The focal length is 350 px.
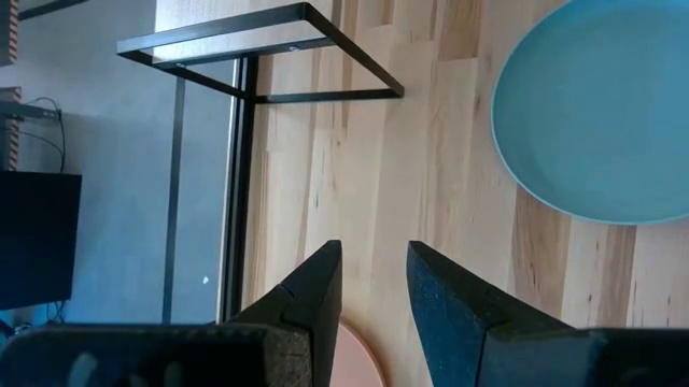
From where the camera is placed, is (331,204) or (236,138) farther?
(236,138)

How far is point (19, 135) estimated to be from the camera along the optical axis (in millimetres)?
2703

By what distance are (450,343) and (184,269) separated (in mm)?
1993

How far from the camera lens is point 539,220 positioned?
305 millimetres

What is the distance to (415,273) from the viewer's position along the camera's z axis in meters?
0.093

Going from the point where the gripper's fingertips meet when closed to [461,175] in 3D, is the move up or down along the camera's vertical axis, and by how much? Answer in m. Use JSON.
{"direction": "up", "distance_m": 0.039}

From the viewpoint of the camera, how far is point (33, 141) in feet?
8.625

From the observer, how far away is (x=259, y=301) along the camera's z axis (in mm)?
67

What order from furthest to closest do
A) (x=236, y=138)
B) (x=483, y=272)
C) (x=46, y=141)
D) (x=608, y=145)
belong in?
(x=46, y=141), (x=236, y=138), (x=483, y=272), (x=608, y=145)

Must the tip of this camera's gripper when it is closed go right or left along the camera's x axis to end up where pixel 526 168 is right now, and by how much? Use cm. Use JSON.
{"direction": "right", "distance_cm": 14.7}

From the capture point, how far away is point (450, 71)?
13.51 inches

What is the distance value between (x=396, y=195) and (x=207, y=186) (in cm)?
156.5

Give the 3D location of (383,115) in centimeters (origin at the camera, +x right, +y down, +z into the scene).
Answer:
(4.0, -8.7, 37.6)

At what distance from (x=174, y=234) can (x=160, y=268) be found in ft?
0.742

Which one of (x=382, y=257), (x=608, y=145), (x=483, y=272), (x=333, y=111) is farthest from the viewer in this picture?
(x=333, y=111)

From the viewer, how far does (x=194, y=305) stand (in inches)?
70.46

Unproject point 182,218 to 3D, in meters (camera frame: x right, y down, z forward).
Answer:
(-0.868, 0.118, 1.833)

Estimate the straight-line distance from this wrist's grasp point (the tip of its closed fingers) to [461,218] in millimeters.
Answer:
249

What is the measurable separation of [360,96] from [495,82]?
0.141 metres

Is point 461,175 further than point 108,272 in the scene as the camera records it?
No

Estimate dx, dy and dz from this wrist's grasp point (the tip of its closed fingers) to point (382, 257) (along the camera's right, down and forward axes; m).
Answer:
(0.028, 0.047, 0.266)

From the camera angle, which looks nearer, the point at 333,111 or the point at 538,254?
the point at 538,254

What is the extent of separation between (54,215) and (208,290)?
4.345ft

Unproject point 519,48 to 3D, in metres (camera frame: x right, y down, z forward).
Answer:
(0.148, -0.127, 0.297)

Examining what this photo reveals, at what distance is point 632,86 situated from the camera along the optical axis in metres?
0.274

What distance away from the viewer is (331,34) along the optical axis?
0.769 ft
